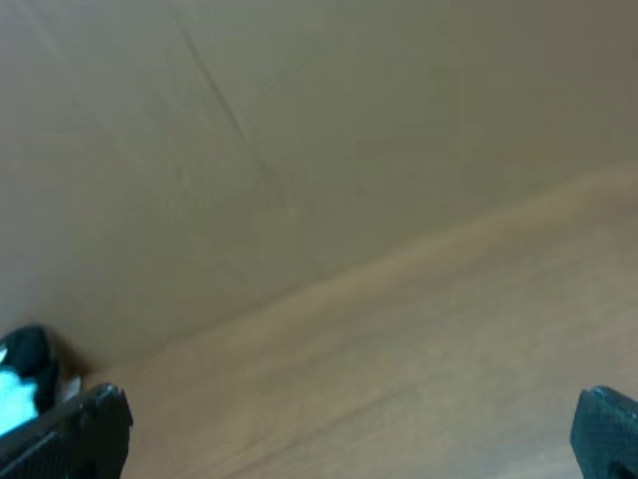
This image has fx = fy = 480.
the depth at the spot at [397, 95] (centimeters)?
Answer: Approximately 60.0 cm
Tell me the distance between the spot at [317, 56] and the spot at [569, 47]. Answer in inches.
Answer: Approximately 12.4 in
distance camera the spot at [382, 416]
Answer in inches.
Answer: Approximately 19.1 in
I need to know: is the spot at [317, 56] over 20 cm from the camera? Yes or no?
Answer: Yes
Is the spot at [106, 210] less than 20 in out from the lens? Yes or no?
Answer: No
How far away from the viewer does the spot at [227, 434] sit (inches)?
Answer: Approximately 22.4 in
